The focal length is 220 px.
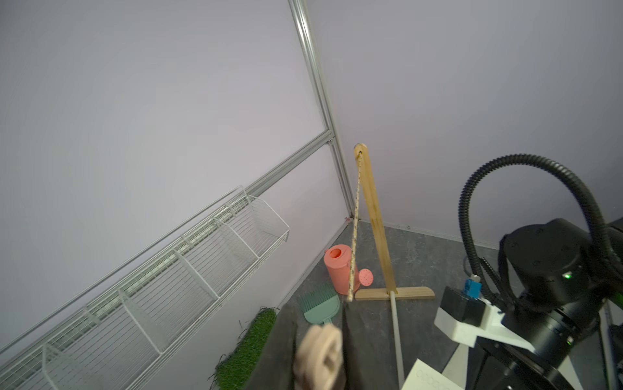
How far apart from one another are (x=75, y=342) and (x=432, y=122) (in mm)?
945

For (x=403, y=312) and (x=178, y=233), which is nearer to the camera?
(x=178, y=233)

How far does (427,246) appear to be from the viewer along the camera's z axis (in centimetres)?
76.0

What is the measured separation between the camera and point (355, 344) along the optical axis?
0.063 meters

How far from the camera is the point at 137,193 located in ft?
1.511

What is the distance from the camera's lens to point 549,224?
0.739ft

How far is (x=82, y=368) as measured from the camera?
422 mm

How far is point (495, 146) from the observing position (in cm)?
57.9

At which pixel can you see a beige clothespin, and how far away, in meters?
[319,351], 0.064 meters

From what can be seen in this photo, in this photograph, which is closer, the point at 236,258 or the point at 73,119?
the point at 73,119

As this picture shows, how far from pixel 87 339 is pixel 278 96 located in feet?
2.283

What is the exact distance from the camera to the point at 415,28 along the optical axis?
559mm

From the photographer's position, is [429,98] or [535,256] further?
[429,98]

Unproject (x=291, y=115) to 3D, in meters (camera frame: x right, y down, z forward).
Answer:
(-0.076, -0.240, 0.732)

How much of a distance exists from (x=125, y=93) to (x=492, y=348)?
70.1 centimetres

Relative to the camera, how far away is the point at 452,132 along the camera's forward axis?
2.040ft

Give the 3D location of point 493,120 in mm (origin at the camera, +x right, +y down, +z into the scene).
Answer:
(454, -170, 556)

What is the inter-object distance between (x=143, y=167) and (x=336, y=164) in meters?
0.643
